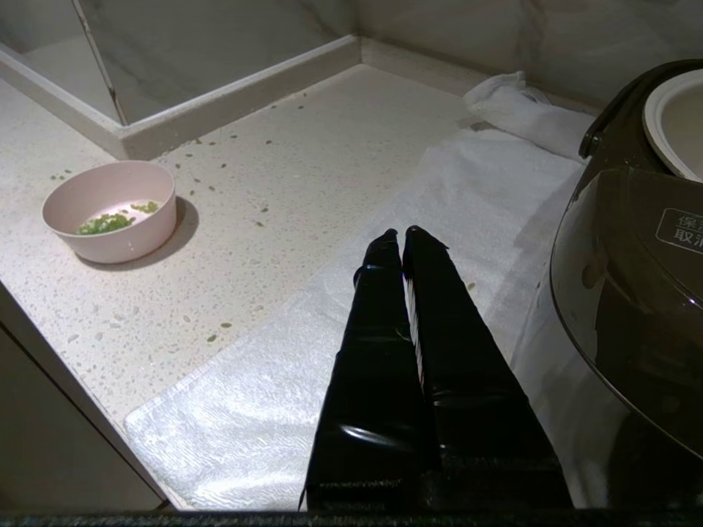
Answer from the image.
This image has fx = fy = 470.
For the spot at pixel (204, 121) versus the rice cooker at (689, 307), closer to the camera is the rice cooker at (689, 307).
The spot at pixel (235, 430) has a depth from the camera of 32.0 cm.
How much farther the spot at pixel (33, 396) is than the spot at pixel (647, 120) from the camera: 37.2 cm.
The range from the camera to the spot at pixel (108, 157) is 58.9 cm.
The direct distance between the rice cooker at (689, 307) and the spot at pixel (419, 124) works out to 52.6 cm.
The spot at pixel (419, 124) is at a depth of 62.5 cm.
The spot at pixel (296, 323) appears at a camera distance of 38.5 cm.
